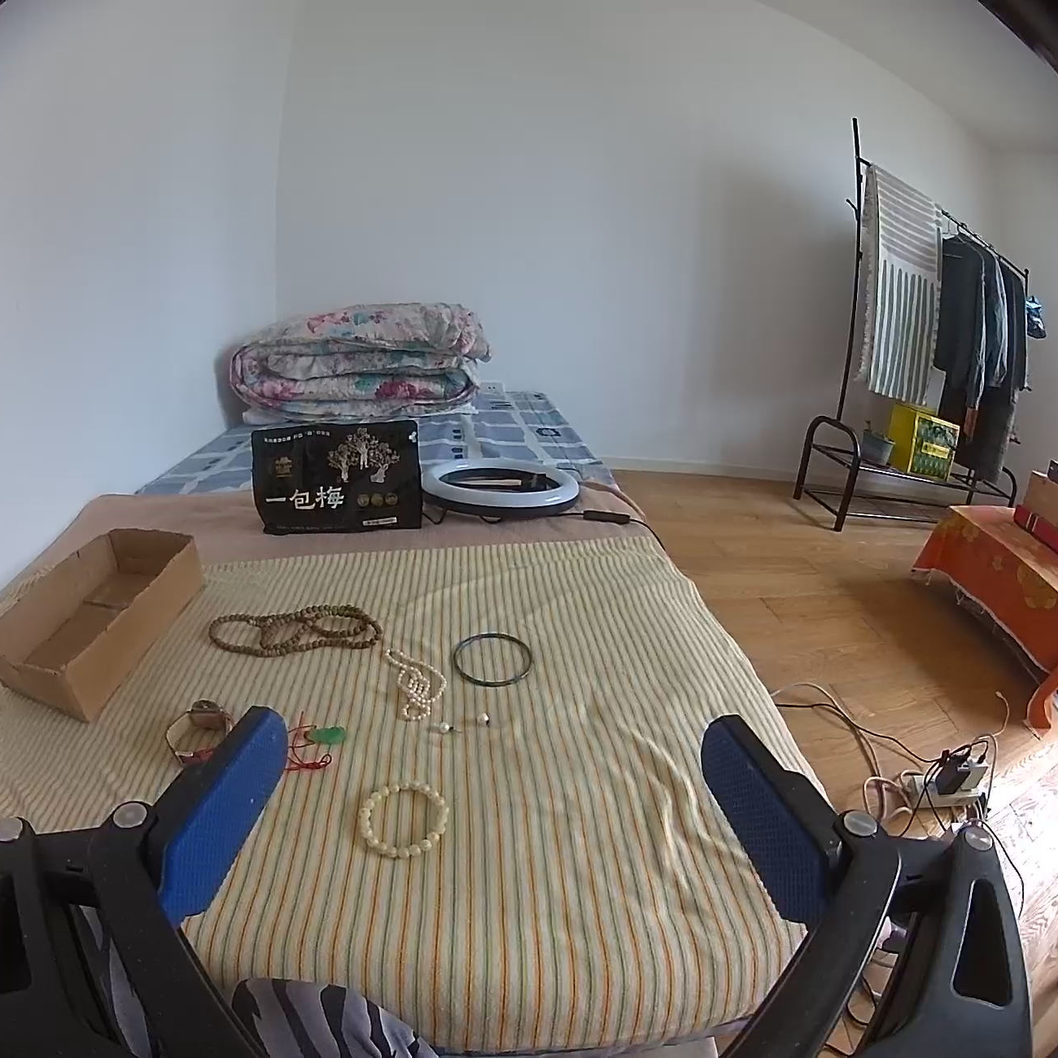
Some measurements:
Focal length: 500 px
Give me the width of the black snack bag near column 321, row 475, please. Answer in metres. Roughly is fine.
Approx. 0.15 metres
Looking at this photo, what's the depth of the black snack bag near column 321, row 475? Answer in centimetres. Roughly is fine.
Approx. 65 centimetres
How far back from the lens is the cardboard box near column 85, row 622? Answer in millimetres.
Approx. 439 millimetres
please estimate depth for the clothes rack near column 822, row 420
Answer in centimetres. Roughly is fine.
Approx. 159 centimetres
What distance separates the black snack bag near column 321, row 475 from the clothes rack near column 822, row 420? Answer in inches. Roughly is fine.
Approx. 73 inches
